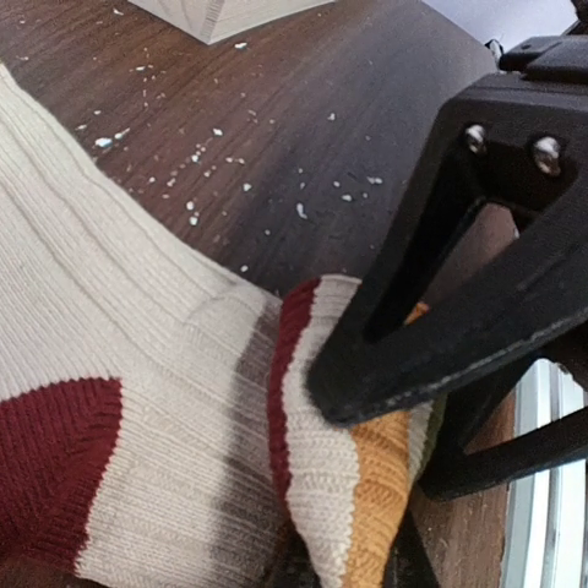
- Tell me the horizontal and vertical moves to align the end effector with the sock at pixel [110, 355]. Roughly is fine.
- 6cm to the left and 4cm up should do it.
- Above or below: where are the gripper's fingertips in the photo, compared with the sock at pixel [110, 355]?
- In the photo, the gripper's fingertips are below the sock at pixel [110, 355].
